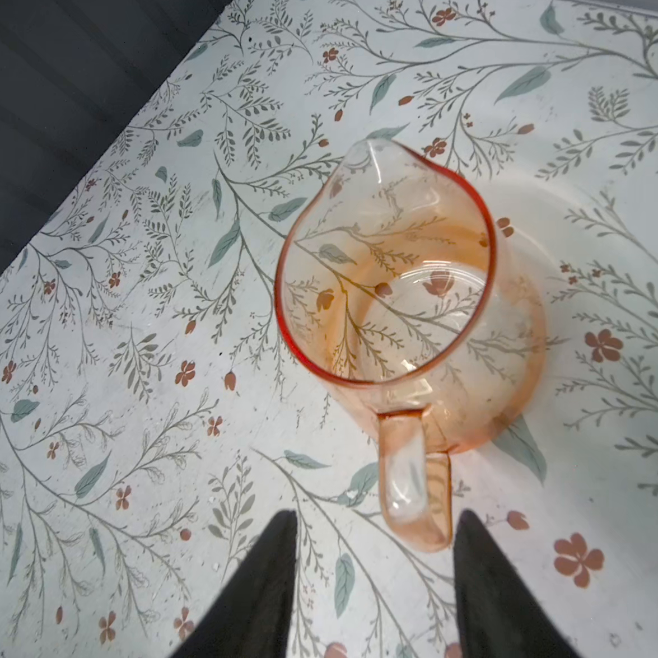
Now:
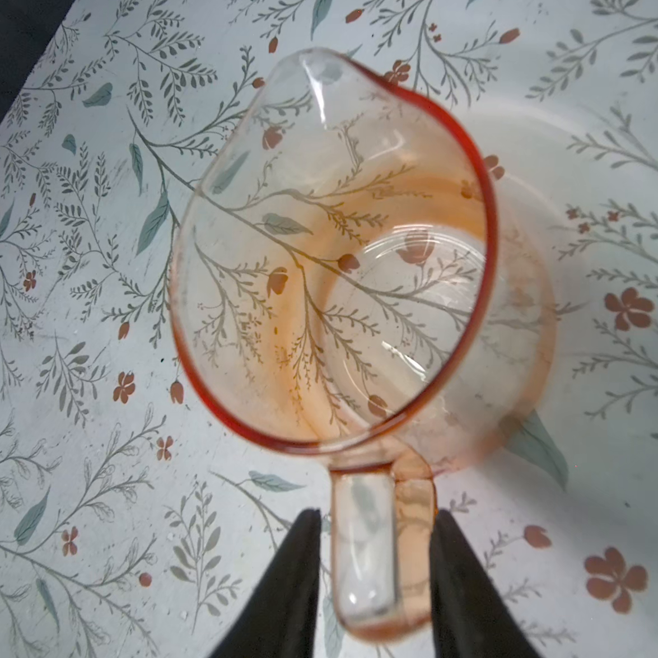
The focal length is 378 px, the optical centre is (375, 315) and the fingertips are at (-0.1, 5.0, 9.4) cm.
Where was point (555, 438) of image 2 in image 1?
[538, 442]
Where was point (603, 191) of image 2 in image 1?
[590, 253]
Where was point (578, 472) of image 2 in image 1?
[555, 471]
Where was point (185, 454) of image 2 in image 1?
[231, 432]
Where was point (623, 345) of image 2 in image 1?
[597, 373]
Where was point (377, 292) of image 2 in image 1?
[405, 314]
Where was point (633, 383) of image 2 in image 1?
[602, 404]
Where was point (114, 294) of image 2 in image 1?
[185, 297]
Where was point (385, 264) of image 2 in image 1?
[412, 292]
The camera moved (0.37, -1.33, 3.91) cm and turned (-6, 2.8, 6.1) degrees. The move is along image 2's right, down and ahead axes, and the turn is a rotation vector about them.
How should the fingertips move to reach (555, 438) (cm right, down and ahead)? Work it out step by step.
In image 1: (538, 442)
Lens distortion: small
Without the rotation = (538, 442) rotated by (6, -2.8, -6.1) degrees = (522, 381)
Parallax in y = 381 - 438 = -57 px
Pixels from centre = 381 - 315 = 66 px
Depth = (focal length × move down - pixels from centre × move ahead) / parallax = (378 × (-1.33) - 66 × 3.91) / (-57) = (-502.74 - 258.06) / (-57) = -760.8 / (-57) = 13.3 cm
Right of the camera ≈ 6.4 cm
Down from the camera ≈ 4.1 cm
From the fingertips = (right, down, depth) - fingertips = (6.4, 4.1, 13.3) - (-0.1, 5.0, 9.4) = (6.5, -0.9, 3.9) cm
Between the fingers? no
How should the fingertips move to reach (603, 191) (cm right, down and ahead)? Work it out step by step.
In image 1: (590, 253)
Lens distortion: small
Without the rotation = (590, 253) rotated by (6, -2.8, -6.1) degrees = (562, 192)
Parallax in x = 562 - 603 = -41 px
Pixels from centre = 562 - 375 = 187 px
Depth = (focal length × move right - pixels from centre × move ahead) / parallax = (378 × 0.37 - 187 × 3.91) / (-41) = (139.86 - 731.17) / (-41) = -591.31 / (-41) = 14.4 cm
Right of the camera ≈ 8.7 cm
Down from the camera ≈ -4.4 cm
From the fingertips = (right, down, depth) - fingertips = (8.7, -4.4, 14.4) - (-0.1, 5.0, 9.4) = (8.8, -9.4, 5.0) cm
Between the fingers? no
